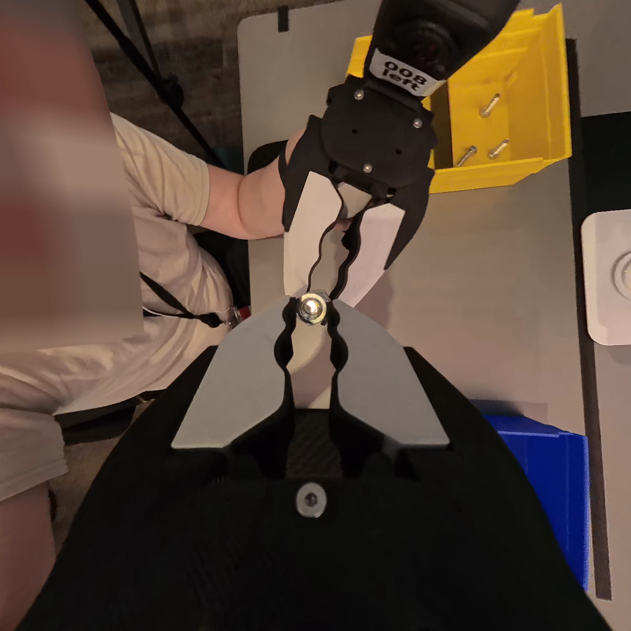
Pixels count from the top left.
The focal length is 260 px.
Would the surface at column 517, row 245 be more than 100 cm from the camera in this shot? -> No.
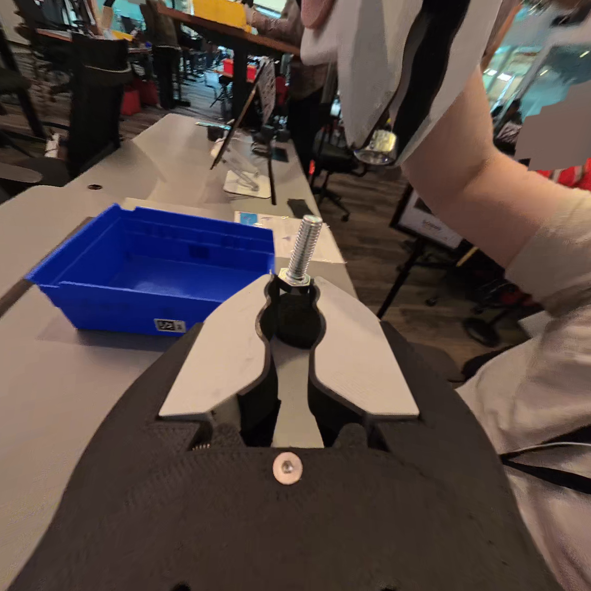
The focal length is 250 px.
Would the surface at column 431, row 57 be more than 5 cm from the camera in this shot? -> Yes.
